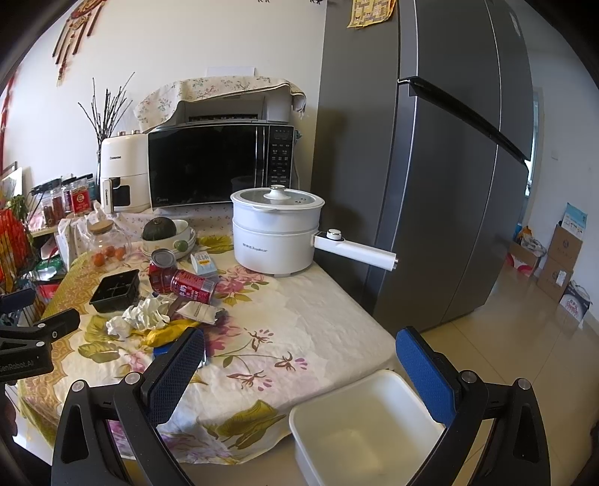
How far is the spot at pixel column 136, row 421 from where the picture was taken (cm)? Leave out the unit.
4.3
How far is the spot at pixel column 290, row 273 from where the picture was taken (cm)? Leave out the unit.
57.7
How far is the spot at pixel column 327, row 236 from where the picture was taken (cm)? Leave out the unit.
53.7
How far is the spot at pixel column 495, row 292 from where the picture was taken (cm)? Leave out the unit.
110.5
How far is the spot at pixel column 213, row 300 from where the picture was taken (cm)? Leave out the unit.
45.5
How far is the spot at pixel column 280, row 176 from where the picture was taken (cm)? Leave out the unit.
66.9
